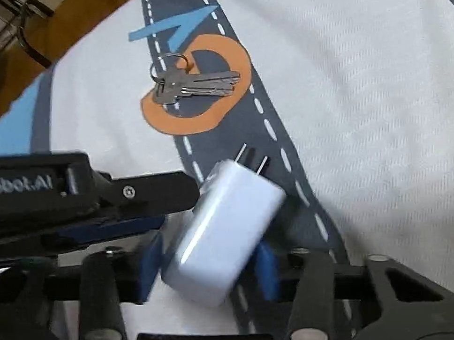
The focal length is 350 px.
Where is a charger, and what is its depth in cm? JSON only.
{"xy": [216, 239], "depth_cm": 12.7}
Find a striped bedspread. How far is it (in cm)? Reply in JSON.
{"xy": [396, 10], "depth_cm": 16.1}
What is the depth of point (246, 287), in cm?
15.8
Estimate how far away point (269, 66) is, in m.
0.196
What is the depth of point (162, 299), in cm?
17.9
